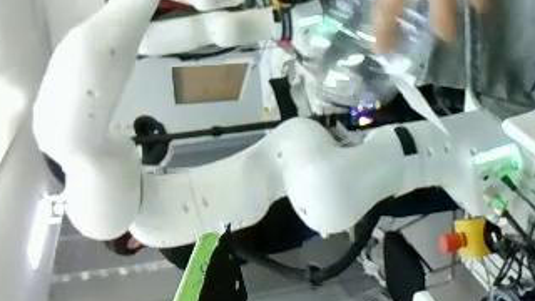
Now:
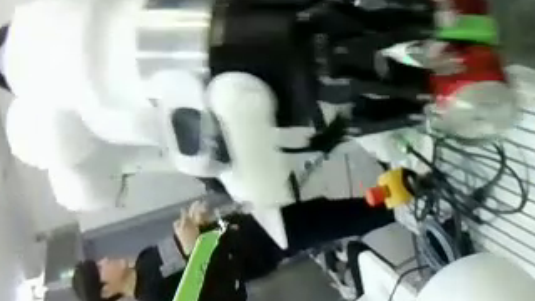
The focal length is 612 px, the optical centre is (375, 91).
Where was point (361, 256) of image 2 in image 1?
[417, 295]
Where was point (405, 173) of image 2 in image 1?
[488, 226]
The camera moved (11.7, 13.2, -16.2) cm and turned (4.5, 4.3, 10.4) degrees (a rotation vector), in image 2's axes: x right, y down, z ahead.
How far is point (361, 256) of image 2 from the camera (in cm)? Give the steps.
Match in image 1: (417, 295)
Lens distortion: too large to triangulate
Depth: about 136.8 cm
